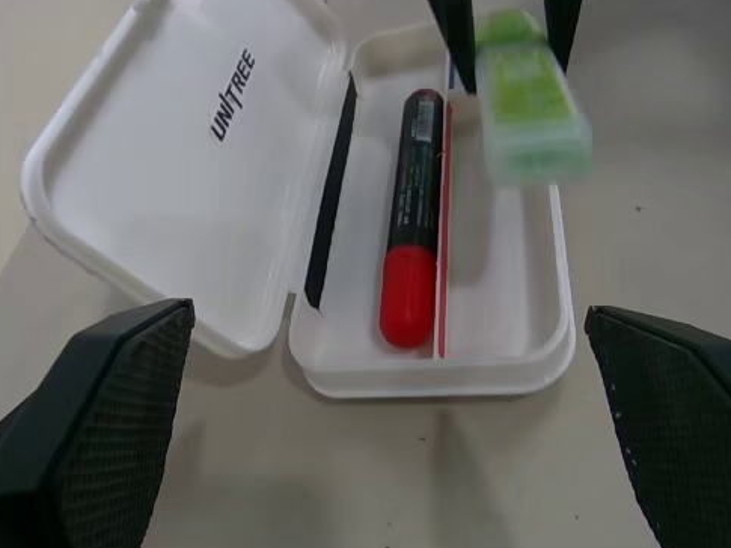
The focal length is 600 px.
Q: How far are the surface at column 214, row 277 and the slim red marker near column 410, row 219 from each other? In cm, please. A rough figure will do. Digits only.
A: 7
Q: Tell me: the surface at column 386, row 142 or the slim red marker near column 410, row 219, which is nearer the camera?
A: slim red marker near column 410, row 219
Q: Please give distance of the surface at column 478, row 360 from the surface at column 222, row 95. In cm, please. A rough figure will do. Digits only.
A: 12
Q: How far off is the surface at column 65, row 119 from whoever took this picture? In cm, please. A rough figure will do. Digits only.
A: 14
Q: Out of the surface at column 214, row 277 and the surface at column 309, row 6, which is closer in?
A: surface at column 214, row 277
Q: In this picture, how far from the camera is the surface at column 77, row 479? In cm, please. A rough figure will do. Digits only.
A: 6
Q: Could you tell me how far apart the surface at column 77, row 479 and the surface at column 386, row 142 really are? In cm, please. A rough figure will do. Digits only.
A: 20
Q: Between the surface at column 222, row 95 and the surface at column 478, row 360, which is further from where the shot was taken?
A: surface at column 222, row 95
